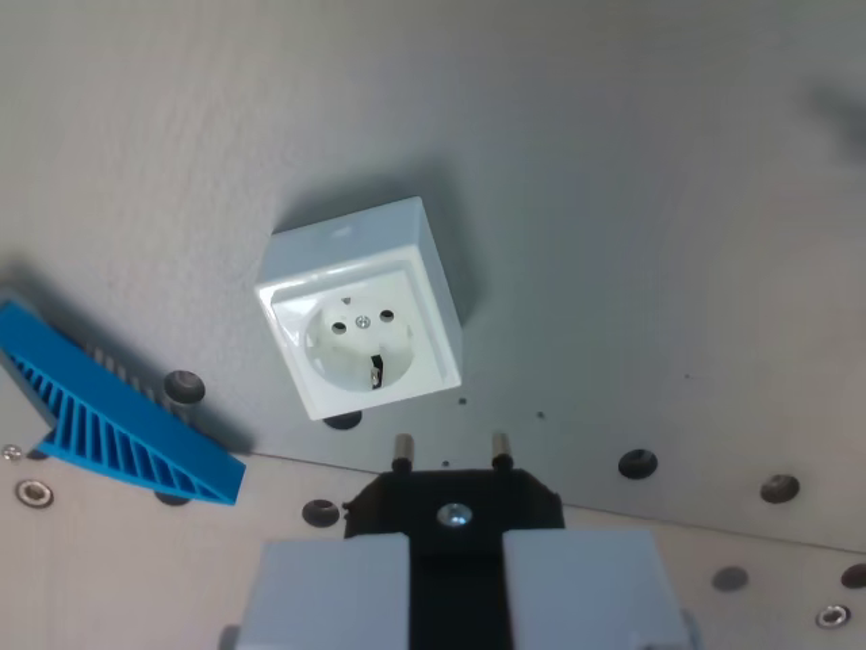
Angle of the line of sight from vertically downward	29°
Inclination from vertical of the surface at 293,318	86°
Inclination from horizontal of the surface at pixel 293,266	86°
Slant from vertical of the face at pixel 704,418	90°
